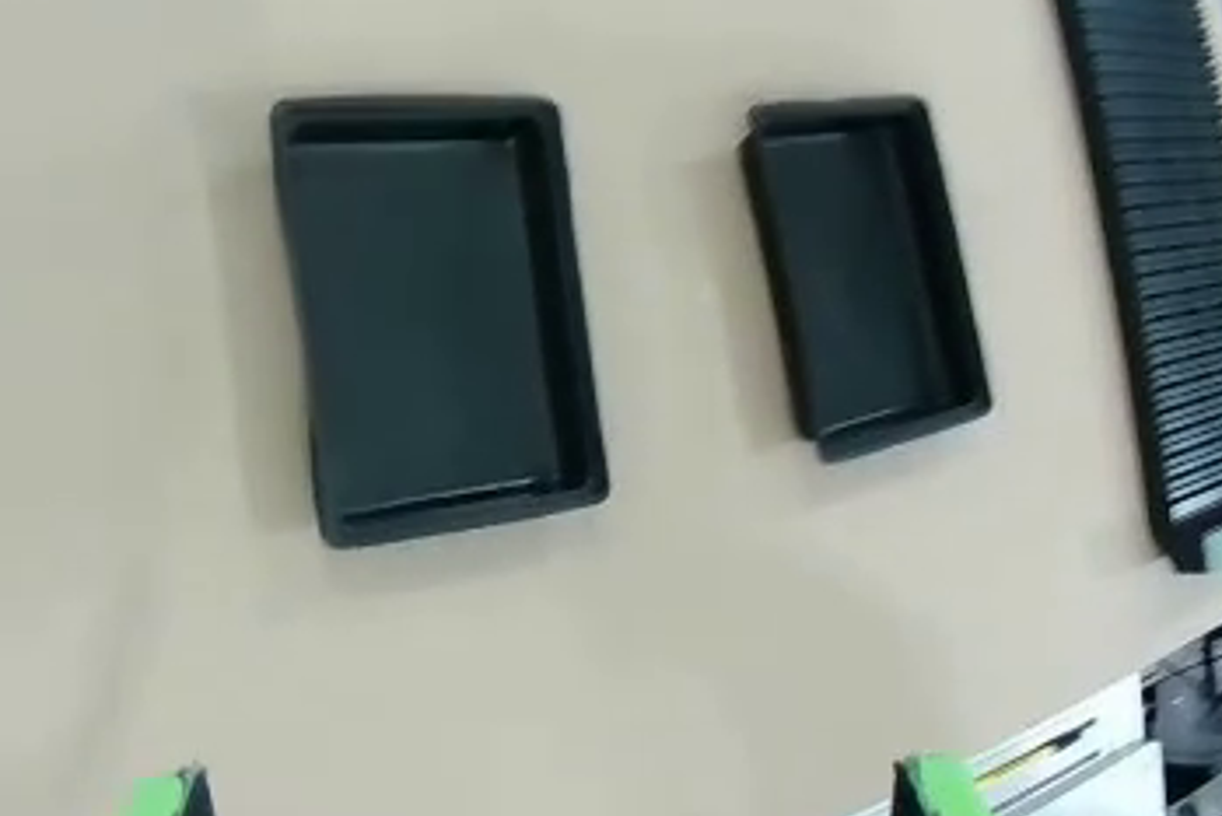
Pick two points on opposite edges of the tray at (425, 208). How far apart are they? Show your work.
True size ≈ 12.7 cm
Edge pixels: (304, 326), (579, 292)
Apparent size = √((579 - 304)² + (326 - 292)²) = 277 px
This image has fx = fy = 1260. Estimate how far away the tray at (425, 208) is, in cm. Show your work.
Distance = focal length × true size / apparent size = 1260 × 12.7 / 277 = 57.8 cm
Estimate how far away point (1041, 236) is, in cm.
78.3
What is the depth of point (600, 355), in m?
0.614
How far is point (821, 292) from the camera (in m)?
0.685
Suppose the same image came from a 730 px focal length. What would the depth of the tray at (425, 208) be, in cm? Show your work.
Distance = focal length × true size / apparent size = 730 × 12.7 / 277 = 33.5 cm
